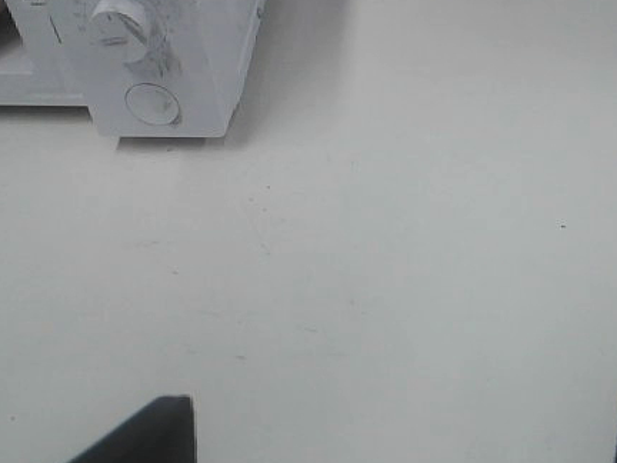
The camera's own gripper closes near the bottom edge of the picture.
In this picture, the microwave at (x=136, y=33) is left of the gripper or right?
Answer:
The microwave at (x=136, y=33)? left.
In the camera on the hand, the microwave at (x=136, y=33) is how much up or down from the gripper center line?
Answer:
Go 1.7 in up.
Report the distance the microwave at (x=136, y=33) lies ahead of the fingertips along the gripper's heading.
Answer:
I'd say 14.2 in.
fingertips—the round control at (x=152, y=102) distance?
Answer:
That's about 17.2 in.
